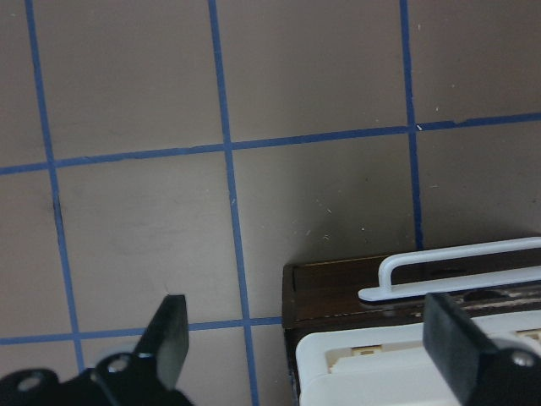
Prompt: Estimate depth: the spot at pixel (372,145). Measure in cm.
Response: The spot at pixel (372,145) sits about 51.3 cm away.

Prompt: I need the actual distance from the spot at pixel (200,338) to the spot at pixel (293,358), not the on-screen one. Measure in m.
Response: Approximately 0.262 m.

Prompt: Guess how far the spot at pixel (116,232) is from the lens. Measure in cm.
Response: Looks like 53.3 cm.

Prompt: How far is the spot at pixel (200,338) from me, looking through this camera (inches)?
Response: 21.3 in, roughly.

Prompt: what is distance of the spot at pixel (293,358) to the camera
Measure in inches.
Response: It's 12.4 in away.

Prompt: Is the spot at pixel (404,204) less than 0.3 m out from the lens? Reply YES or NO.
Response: NO

